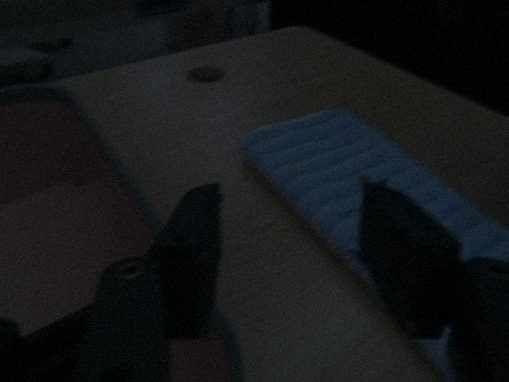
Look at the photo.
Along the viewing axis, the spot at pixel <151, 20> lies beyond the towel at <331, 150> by 1047 millimetres.
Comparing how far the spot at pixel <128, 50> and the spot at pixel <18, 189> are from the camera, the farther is the spot at pixel <128, 50>.
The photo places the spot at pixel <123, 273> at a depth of 69 millimetres.
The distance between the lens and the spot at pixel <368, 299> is 230 millimetres.
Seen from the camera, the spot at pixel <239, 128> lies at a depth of 373 millimetres.
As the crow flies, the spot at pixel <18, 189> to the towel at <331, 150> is 267 millimetres.
